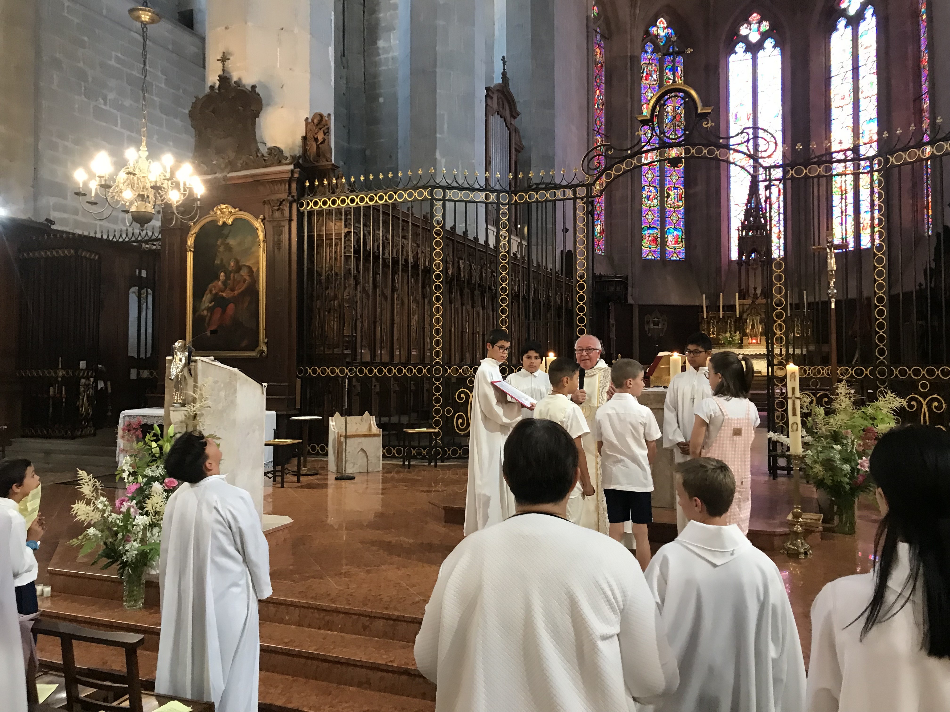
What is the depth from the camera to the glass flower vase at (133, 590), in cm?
470.7
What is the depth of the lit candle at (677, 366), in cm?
622.7
